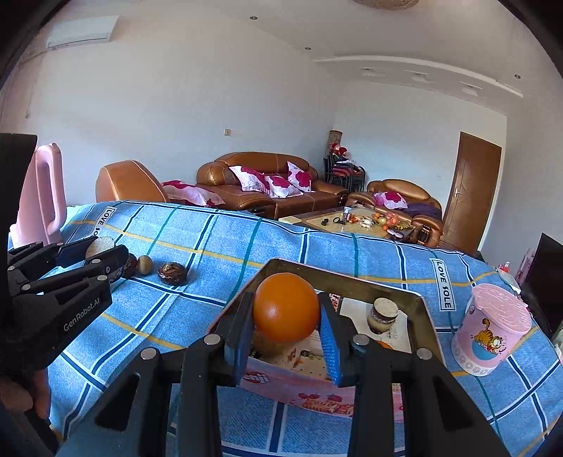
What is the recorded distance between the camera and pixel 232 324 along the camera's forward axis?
0.086 metres

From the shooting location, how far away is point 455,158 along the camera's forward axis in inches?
108.04

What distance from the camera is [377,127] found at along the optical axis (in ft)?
11.498

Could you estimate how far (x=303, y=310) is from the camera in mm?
100

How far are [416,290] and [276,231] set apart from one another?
23.4 centimetres

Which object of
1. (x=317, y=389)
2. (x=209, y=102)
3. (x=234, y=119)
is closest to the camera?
(x=317, y=389)

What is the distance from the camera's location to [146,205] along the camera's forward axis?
355 mm

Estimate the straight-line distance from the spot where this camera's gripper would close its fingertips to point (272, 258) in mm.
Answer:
135

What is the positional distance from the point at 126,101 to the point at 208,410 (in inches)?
98.33

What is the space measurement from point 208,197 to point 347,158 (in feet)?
10.347

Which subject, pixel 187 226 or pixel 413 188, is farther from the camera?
pixel 413 188

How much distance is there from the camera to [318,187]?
3282 millimetres

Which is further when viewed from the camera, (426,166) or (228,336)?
(426,166)

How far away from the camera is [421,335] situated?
19.1 centimetres

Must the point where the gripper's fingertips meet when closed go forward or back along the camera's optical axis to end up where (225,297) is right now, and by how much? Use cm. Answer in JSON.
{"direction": "forward", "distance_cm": 12.4}

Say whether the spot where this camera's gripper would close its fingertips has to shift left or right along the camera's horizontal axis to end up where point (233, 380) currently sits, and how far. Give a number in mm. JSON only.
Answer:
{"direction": "left", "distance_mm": 19}

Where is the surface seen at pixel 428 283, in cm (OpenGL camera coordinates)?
(22.2, -6.3, -27.3)

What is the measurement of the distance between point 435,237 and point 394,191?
3.692 feet

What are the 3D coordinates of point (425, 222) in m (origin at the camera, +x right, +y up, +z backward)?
(1.979, 0.276, -2.555)

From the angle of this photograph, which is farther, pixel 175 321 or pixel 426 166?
pixel 426 166

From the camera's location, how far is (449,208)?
10.069 ft

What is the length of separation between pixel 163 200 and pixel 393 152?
3.942m

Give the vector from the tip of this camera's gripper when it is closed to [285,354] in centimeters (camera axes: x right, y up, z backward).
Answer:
(0.1, -7.2, -6.0)

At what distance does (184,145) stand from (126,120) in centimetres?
78.0

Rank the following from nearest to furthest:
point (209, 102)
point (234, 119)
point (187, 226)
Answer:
point (187, 226) → point (209, 102) → point (234, 119)

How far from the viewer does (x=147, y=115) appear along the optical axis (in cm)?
162.6

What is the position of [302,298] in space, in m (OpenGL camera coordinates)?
(0.009, -0.028, -0.103)
